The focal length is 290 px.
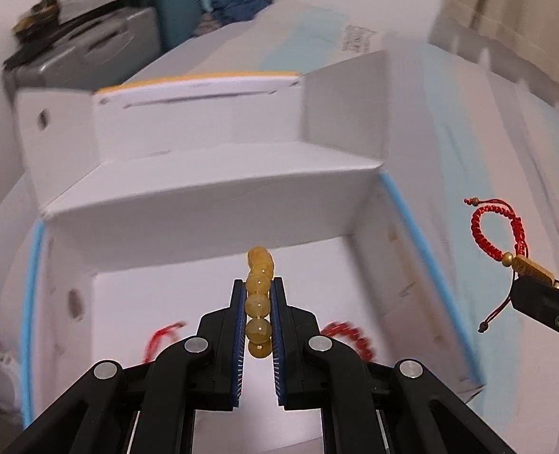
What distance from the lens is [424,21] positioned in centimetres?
84.7

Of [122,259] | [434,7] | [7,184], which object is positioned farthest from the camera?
[434,7]

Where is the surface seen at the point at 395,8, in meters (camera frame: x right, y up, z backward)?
(0.479, 0.852, -0.852)

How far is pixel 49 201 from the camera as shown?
21.8 centimetres

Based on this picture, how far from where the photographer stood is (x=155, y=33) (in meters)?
0.692

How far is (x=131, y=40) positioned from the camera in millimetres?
615

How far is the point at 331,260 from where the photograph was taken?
0.351 m

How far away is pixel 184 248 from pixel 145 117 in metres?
0.238

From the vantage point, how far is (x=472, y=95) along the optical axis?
0.722 m

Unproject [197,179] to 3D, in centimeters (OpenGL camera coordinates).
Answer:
(-7.0, 4.1, -24.2)

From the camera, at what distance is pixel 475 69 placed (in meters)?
0.831

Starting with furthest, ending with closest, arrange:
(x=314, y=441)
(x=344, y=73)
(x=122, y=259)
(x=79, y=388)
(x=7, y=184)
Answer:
(x=7, y=184) > (x=344, y=73) > (x=122, y=259) > (x=314, y=441) > (x=79, y=388)

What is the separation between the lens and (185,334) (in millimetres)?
281

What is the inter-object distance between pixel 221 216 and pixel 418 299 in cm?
20.4

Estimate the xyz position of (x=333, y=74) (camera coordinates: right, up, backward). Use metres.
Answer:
(0.076, 0.203, -0.349)

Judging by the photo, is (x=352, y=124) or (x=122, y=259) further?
(x=352, y=124)

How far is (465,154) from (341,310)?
47.9cm

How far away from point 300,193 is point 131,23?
74.1cm

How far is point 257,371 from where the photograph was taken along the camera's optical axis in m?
0.268

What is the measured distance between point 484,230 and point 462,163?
0.580 ft

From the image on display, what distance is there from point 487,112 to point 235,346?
96.8 cm

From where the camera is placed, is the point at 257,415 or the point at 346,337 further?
the point at 346,337

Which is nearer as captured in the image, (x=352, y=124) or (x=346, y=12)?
(x=352, y=124)
